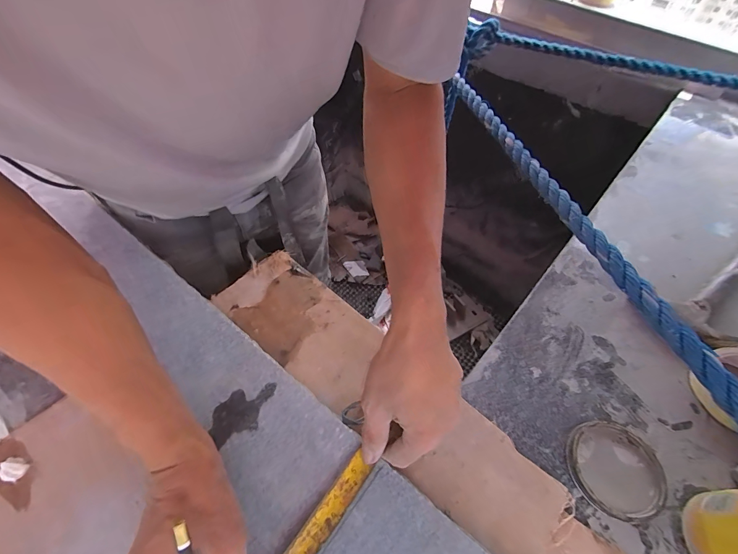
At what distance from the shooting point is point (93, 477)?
32.5 cm

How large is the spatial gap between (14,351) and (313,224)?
45.3cm

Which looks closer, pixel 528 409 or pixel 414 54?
pixel 414 54

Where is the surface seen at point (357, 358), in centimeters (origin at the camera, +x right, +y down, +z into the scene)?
(-1.3, 9.5, 40.3)

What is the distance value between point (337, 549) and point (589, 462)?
0.873 feet

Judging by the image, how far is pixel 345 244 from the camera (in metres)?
2.020

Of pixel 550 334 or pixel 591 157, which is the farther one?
pixel 591 157

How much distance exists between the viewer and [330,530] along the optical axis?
11.46 inches

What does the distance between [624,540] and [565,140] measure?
1.118 m

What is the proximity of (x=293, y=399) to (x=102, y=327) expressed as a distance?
0.177 meters

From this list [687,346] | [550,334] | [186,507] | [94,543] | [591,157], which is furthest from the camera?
[591,157]

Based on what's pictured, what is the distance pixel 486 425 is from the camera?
35.9 centimetres

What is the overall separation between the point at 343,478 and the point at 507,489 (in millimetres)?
156

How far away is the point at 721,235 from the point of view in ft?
1.761

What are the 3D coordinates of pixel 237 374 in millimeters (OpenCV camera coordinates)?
(-140, 104, 368)

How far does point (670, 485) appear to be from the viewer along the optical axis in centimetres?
35.3

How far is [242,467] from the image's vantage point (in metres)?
0.318

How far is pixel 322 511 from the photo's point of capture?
299mm

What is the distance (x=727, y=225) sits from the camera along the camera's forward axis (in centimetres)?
57.2

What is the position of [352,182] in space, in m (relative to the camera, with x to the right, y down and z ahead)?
(-0.106, -0.587, 2.154)

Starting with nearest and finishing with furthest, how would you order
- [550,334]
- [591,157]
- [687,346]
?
[687,346], [550,334], [591,157]

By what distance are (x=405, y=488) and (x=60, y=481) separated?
1.062ft

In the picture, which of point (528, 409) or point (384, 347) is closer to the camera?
point (384, 347)
